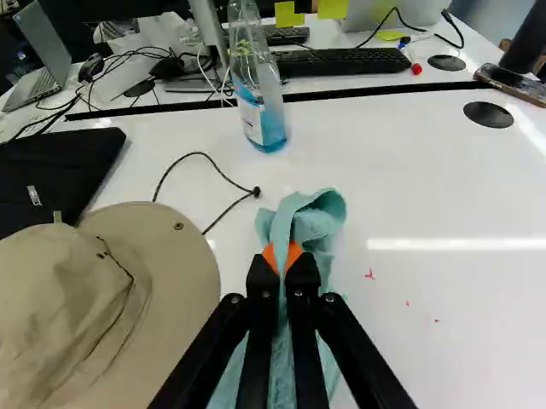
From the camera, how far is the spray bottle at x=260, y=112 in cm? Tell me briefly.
Close to 32.2 centimetres.

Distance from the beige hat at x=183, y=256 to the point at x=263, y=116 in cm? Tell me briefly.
Straight line: 24.4 centimetres.

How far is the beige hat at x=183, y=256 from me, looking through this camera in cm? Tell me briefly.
Close to 27.1 centimetres.

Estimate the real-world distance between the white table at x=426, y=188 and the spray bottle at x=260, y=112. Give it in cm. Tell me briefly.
Roughly 28.6 centimetres in a straight line.

